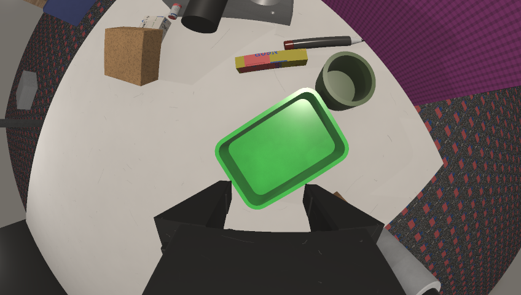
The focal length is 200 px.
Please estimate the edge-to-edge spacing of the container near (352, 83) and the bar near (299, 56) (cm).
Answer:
2.1 cm.
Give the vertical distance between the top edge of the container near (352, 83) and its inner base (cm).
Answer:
5.3 cm.
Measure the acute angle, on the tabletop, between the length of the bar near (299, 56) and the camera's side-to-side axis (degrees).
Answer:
7°.
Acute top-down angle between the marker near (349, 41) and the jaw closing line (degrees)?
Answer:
11°.
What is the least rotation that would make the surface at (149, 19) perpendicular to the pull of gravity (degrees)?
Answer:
0°.
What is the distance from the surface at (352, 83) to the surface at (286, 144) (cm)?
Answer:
12.3 cm.
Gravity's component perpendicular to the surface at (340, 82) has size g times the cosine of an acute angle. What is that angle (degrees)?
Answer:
0°.
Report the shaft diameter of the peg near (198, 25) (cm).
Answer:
4.6 cm.
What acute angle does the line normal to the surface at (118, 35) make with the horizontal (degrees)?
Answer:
62°.
